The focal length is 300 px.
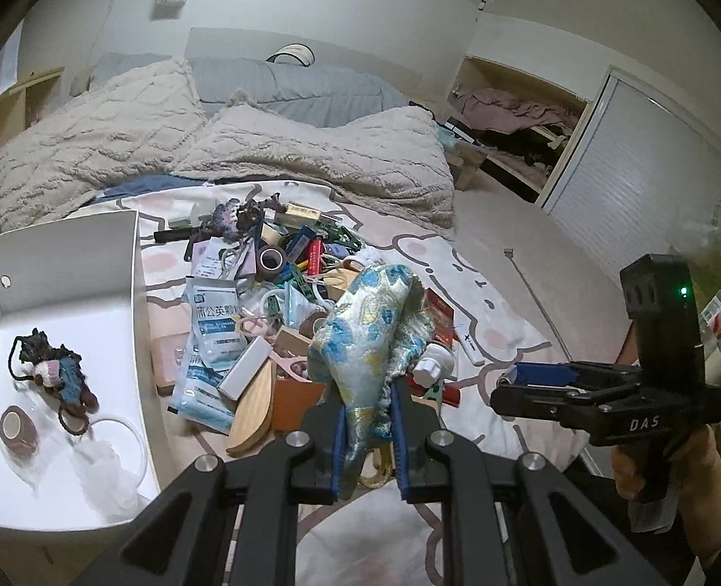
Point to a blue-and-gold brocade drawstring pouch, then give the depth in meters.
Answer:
(369, 336), 0.106 meters

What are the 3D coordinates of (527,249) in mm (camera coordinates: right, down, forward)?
(448, -121, 712)

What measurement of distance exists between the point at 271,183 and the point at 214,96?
45.5 cm

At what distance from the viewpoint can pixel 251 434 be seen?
215mm

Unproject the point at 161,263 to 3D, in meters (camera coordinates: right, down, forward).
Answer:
(-0.276, -0.043, 0.347)

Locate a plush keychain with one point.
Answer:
(53, 371)

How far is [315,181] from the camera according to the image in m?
0.573

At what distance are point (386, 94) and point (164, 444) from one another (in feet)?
3.797

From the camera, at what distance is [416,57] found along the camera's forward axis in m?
1.104

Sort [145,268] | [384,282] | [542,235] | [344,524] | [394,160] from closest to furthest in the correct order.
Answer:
1. [384,282]
2. [344,524]
3. [145,268]
4. [394,160]
5. [542,235]

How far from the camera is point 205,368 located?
240 millimetres

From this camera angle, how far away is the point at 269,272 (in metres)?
0.358

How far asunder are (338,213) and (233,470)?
532 mm

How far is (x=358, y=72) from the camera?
2.951 feet

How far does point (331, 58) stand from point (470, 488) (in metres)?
1.408

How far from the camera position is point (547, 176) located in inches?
43.90

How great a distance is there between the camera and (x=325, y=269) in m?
0.405

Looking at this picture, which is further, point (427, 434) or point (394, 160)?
point (394, 160)

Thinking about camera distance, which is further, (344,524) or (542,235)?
(542,235)

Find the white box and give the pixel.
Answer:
[136, 284]

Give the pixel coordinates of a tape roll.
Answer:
(14, 426)
